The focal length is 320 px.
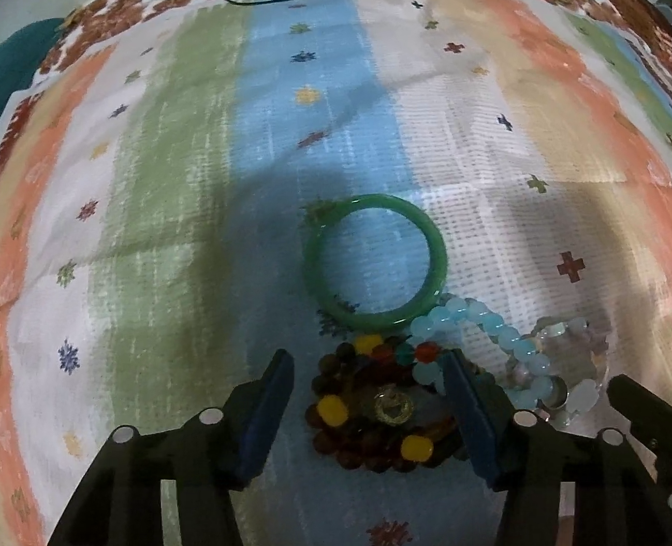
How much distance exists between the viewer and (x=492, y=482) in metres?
0.056

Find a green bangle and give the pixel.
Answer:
(438,246)

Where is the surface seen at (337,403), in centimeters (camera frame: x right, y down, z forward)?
(0.0, 5.7, 13.1)

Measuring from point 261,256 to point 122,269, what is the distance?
9.7cm

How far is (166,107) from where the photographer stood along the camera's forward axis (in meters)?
0.223

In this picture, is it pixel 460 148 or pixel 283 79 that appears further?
pixel 283 79

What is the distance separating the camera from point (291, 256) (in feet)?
0.556

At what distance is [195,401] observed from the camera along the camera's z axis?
0.473 feet

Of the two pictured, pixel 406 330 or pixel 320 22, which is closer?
pixel 406 330

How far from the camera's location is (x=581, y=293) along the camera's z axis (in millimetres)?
148

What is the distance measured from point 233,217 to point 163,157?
0.090 meters

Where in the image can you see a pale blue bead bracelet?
(466, 327)

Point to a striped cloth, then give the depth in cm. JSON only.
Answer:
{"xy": [517, 117], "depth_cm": 19.7}

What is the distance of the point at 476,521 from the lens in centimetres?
11.4

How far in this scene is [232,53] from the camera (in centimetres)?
24.6

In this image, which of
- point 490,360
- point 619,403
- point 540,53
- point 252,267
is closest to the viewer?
point 619,403

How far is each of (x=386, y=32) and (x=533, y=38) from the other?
208 mm

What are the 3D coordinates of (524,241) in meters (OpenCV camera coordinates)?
(0.109, -0.019, 0.162)

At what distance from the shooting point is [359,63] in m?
0.229

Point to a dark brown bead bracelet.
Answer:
(356, 446)

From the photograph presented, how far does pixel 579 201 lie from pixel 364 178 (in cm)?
15.2
